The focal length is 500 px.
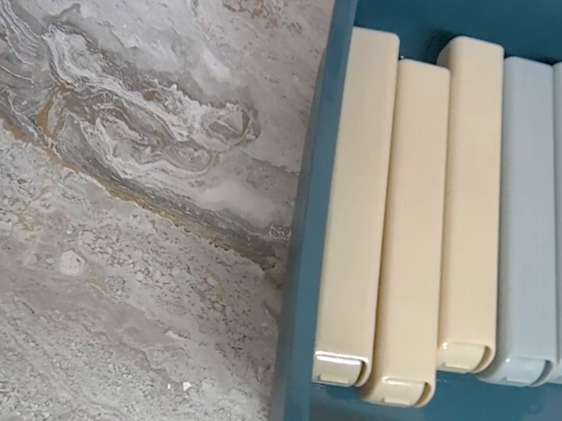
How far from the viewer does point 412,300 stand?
0.204 meters

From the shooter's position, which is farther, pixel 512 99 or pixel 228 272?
pixel 512 99

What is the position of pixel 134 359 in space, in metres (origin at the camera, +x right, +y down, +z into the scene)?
(-0.063, 0.060, 0.202)

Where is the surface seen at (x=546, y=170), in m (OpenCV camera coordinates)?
(0.117, -0.014, 0.239)

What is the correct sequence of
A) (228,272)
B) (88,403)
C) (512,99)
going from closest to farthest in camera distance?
(88,403), (228,272), (512,99)

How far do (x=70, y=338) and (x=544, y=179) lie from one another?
0.711 ft

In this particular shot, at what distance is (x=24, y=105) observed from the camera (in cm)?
22.3

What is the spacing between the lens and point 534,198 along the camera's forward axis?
23.3 centimetres

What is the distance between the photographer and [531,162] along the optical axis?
0.239 m

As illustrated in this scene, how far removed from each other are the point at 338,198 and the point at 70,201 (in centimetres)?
11.5

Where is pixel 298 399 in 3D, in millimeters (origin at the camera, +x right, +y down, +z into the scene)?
(5, 52, 139)

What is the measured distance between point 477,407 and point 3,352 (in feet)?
0.705

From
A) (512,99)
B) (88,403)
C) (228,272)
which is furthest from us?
(512,99)

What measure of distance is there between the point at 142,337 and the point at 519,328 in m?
0.159

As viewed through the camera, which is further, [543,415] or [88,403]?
[543,415]

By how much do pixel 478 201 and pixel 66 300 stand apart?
181mm

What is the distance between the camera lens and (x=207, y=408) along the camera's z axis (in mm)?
205

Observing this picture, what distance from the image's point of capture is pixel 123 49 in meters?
0.245

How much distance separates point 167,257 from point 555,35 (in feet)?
0.658

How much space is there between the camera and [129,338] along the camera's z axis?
0.204m

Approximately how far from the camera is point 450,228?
0.724 ft

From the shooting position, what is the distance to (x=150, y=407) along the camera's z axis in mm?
198
